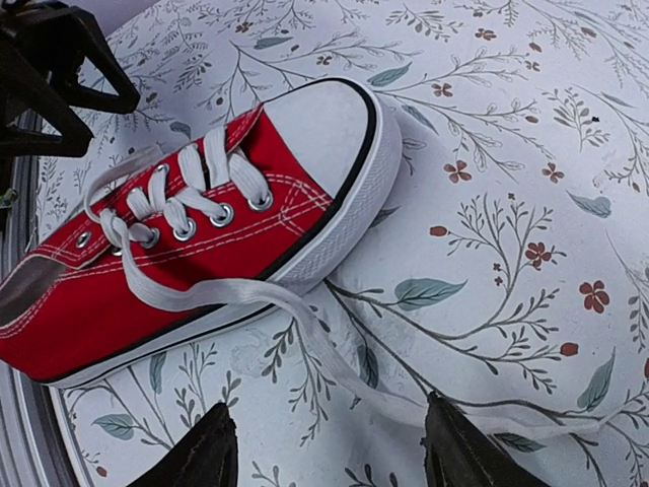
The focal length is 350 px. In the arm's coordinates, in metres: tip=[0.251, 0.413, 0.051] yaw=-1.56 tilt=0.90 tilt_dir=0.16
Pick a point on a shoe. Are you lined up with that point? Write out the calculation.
Shoe: at (224, 228)
Spot straight below the gripper: (350, 411)
Error right in the picture ≈ -0.039 m
Error up in the picture ≈ 0.067 m
Picture right, in the arm's axes = (cos(yaw), sin(yaw)) = (cos(-1.56), sin(-1.56)) = (0.011, -1.000)
Picture up, in the arm's axes = (-sin(yaw), cos(yaw)) = (1.000, 0.011)
Move = error right × picture right + error up × picture up = -0.039 × (0.011, -1.000) + 0.067 × (1.000, 0.011) = (0.067, 0.040) m
Goal = tip + move = (0.251, 0.413) + (0.067, 0.040) = (0.318, 0.453) m
Length of the move = √(0.067² + 0.040²) = 0.078 m
Lined up (within 0.02 m)? 0.078 ≥ 0.02, so no
